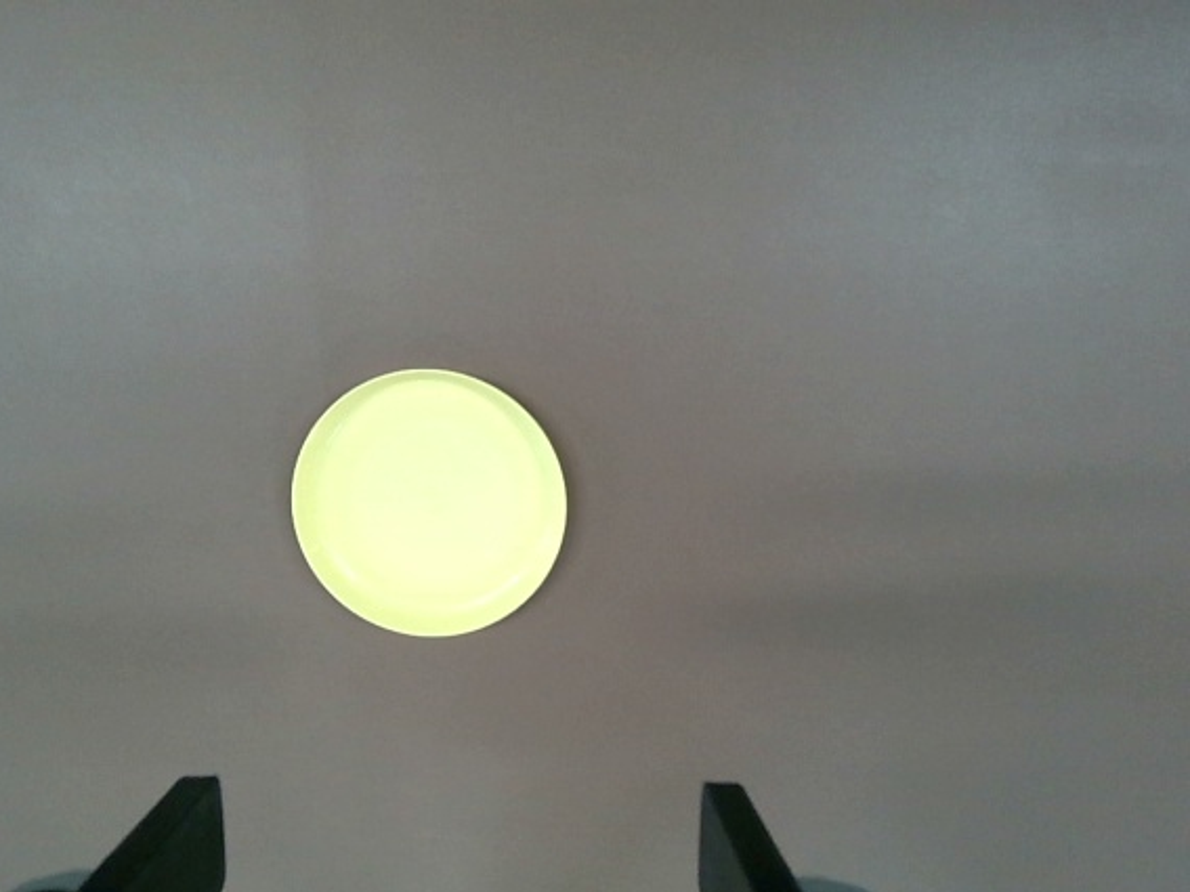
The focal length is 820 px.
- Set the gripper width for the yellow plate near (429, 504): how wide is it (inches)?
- roughly 7.4 inches
